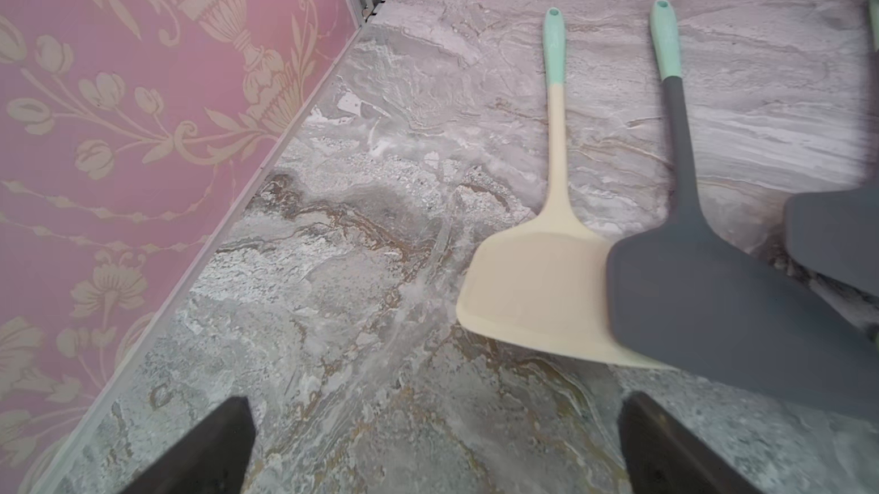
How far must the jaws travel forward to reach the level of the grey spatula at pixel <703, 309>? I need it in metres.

0.052 m ahead.

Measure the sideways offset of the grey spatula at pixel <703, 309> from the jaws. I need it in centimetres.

Looks like 10.4 cm to the right.

